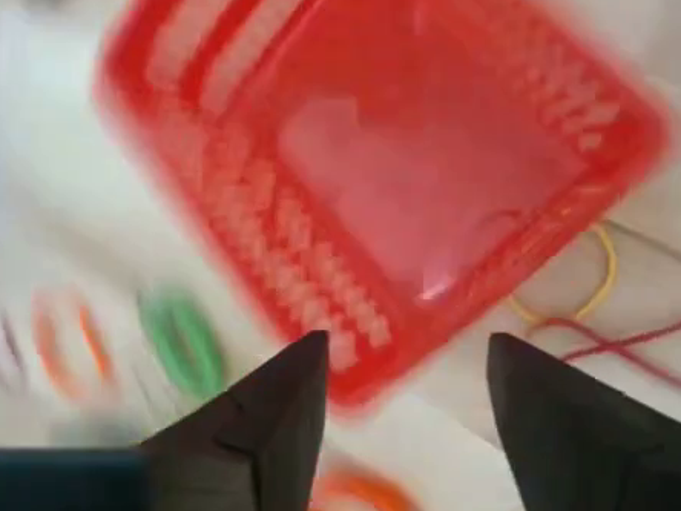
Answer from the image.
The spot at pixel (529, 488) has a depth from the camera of 8.2 cm.
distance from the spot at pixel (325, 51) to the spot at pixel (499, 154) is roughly 8.4 cm
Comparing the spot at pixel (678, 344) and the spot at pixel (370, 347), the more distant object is the spot at pixel (370, 347).
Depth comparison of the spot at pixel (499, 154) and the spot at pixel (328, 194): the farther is the spot at pixel (328, 194).
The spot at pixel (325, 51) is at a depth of 20.6 cm.
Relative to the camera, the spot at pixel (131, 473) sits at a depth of 3.5 cm.
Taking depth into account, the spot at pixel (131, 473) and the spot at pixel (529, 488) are 7.1 cm apart.
